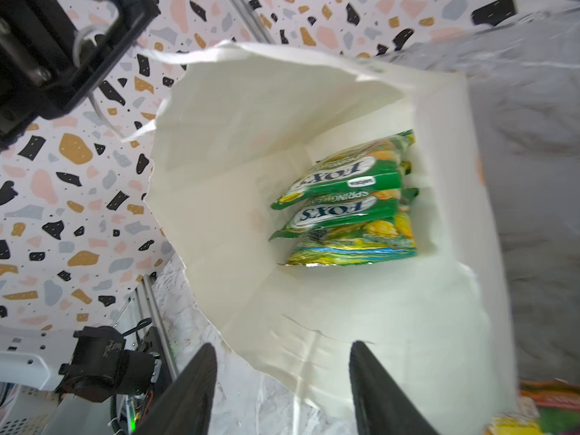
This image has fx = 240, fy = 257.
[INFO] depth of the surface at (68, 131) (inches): 21.0
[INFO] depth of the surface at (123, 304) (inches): 27.1
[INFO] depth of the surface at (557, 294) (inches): 8.1
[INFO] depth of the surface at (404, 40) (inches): 20.0
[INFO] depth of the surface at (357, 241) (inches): 9.1
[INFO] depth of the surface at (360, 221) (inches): 9.2
